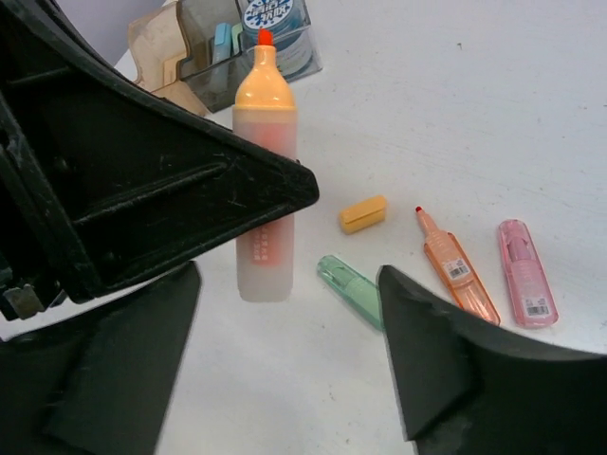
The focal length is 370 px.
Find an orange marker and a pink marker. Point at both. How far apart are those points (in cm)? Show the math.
Orange marker: at (443, 250), depth: about 30.2 cm
Pink marker: at (532, 299), depth: about 26.8 cm
Gap across the image: about 6.3 cm
Depth gap = 30.2 - 26.8 = 3.4 cm
Distance = sqrt(gap across the image^2 + depth gap^2) = sqrt(6.3^2 + 3.4^2) = 7.2 cm
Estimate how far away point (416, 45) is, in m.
0.41
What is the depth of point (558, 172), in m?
0.31
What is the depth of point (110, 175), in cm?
11.1
